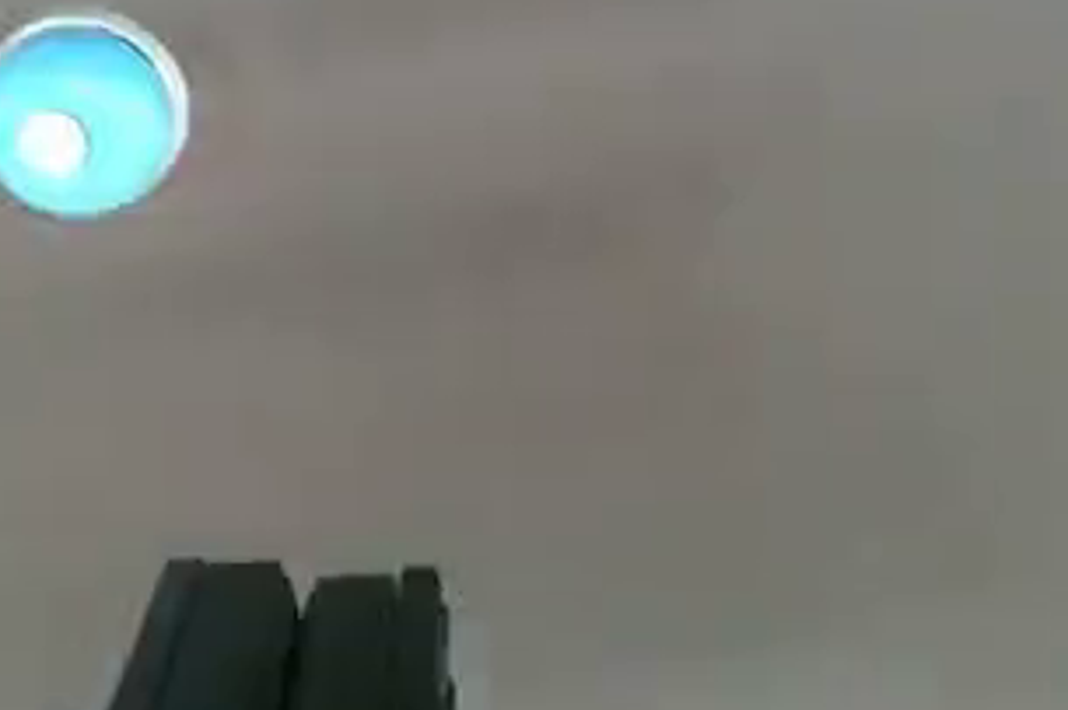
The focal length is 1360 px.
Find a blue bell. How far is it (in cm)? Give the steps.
Pixel: (78, 103)
Edge pixels: (80, 12), (80, 218)
Span in the image = 218 - 12 = 206 px
True span ≈ 6.3 cm
Depth = focal length * true span / span in the image = 1360 * 6.3 / 206 = 41.6 cm
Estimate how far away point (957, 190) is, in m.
0.43
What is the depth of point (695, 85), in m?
0.42
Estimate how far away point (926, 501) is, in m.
0.47
